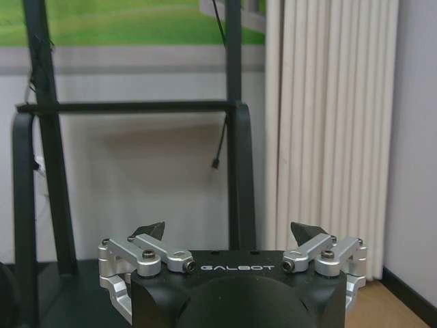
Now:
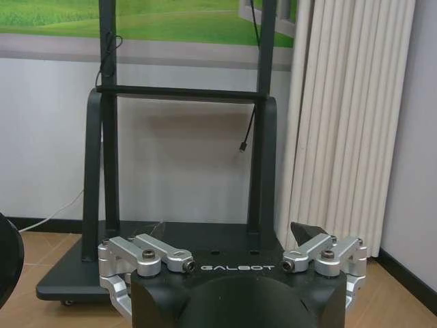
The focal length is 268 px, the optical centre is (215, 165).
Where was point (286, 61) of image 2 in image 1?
[257, 61]
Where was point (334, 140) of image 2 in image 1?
[320, 149]
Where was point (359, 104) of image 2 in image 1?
[346, 106]
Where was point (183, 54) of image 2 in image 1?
[137, 59]
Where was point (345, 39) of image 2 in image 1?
[324, 30]
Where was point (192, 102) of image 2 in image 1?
[152, 115]
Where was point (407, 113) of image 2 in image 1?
[400, 112]
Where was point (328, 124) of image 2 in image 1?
[313, 131]
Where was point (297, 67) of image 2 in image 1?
[271, 66]
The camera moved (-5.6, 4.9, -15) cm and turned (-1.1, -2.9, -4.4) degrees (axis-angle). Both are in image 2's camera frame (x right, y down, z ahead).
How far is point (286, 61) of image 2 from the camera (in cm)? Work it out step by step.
In image 1: (257, 61)
Lens distortion: small
Without the rotation = (257, 61) rotated by (1.1, 2.9, 4.4) degrees = (280, 58)
Parallax in x = 280 − 286 = -6 px, too small to triangulate
Estimated depth ≈ 100.3 cm
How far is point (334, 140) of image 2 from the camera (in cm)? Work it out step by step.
In image 1: (320, 149)
Lens distortion: small
Without the rotation = (320, 149) rotated by (1.1, 2.9, 4.4) degrees = (337, 152)
Parallax in y = 152 − 140 = 12 px
Pixels from centre = 152 − 165 = -13 px
Depth = (focal length × move down − pixels from centre × move ahead) ÷ parallax = (268 × 4.9 − (-13) × (-15)) ÷ 12 = (1313.2 − 195) ÷ 12 = 1118.2 ÷ 12 = 93.2 cm
